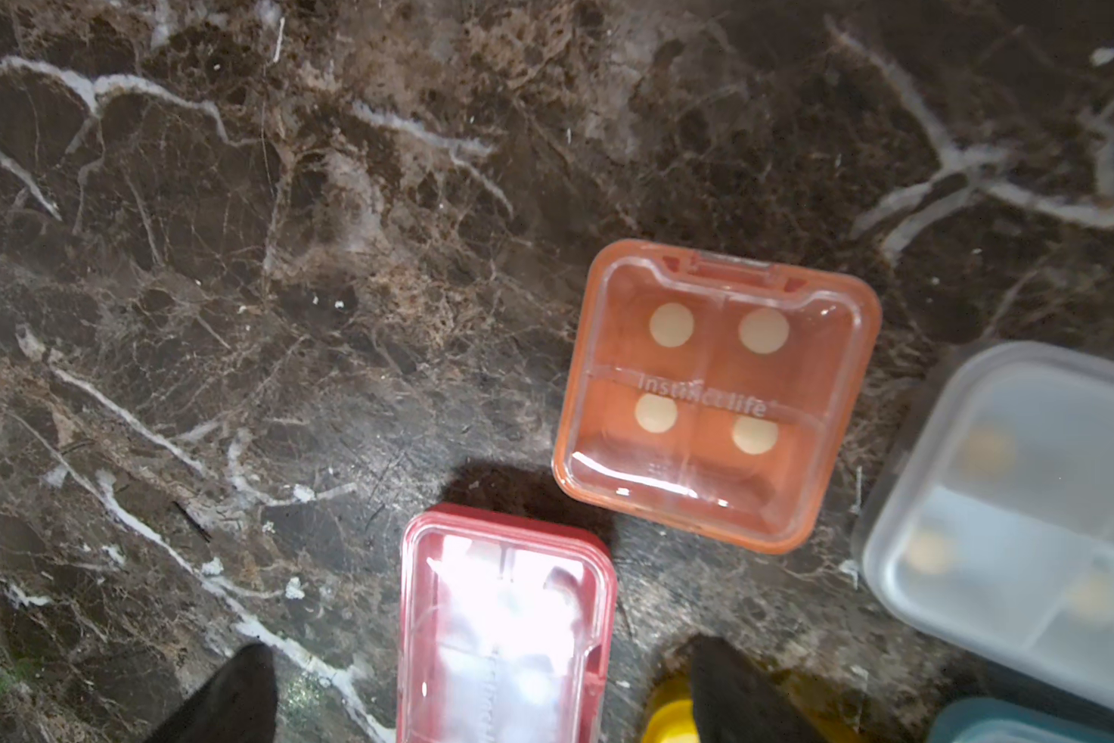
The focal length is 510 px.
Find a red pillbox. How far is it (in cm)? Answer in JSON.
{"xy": [502, 666], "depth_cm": 16.2}
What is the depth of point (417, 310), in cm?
16.8
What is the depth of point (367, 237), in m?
0.168
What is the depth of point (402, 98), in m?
0.156
